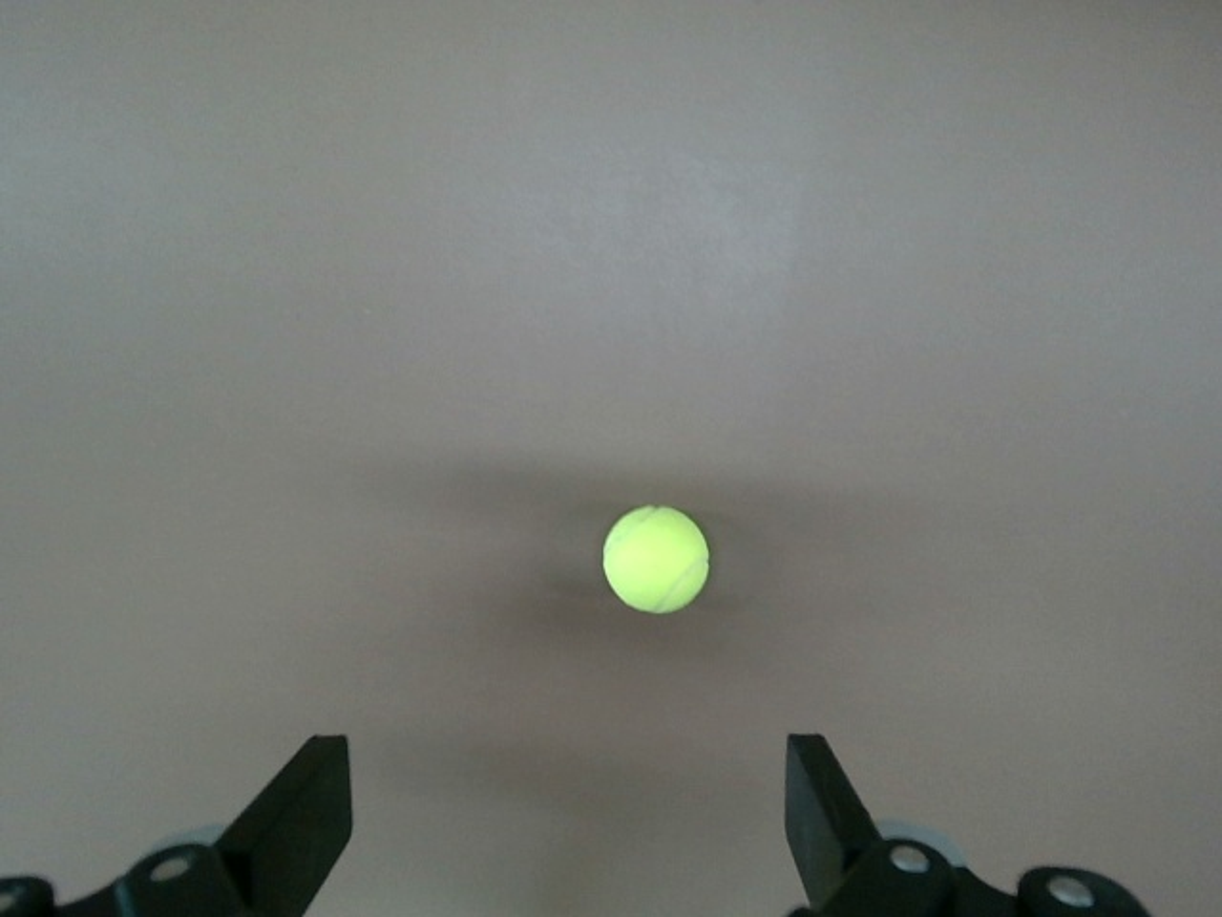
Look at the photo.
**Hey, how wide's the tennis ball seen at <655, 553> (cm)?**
6.3 cm

